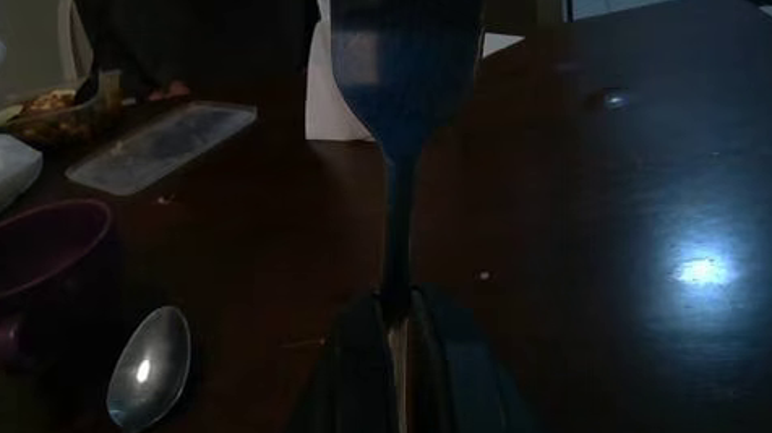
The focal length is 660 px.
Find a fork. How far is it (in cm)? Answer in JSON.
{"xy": [406, 44], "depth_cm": 10.3}
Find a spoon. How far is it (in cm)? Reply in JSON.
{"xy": [146, 385], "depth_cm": 30.0}
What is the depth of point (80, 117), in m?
0.678
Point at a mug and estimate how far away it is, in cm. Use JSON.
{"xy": [38, 307], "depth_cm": 31.6}
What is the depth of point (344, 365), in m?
0.082
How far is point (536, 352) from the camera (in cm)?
28.0
